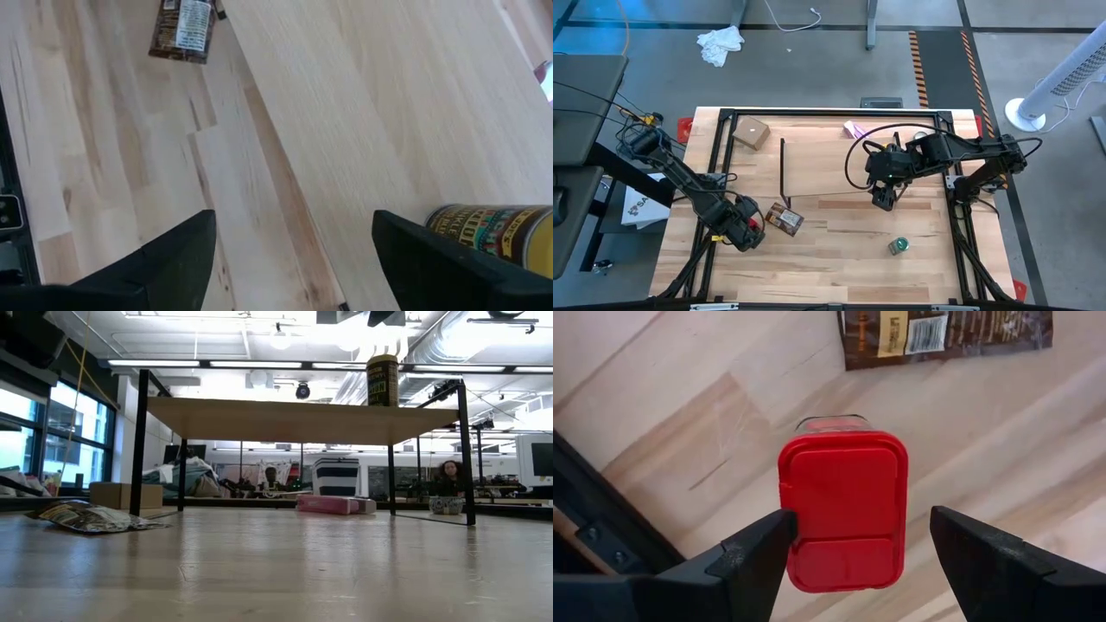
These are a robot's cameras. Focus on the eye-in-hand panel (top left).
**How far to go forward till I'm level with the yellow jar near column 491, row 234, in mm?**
about 30 mm

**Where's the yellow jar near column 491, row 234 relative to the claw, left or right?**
right

